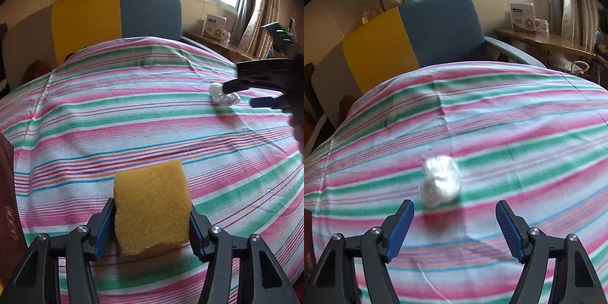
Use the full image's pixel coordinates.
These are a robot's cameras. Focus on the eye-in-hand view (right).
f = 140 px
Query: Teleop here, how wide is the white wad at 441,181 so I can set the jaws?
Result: Approximately 41 mm.
